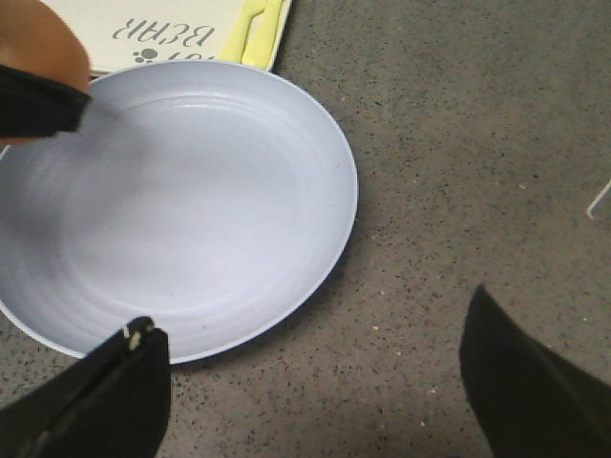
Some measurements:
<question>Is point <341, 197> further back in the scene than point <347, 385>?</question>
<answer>Yep.</answer>
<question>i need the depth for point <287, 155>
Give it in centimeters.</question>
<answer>33.4</answer>
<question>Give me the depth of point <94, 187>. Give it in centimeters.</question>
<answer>32.7</answer>
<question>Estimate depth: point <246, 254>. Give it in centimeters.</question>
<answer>29.5</answer>
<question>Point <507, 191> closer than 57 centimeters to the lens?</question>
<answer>Yep.</answer>
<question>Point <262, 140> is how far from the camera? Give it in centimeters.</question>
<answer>34.4</answer>
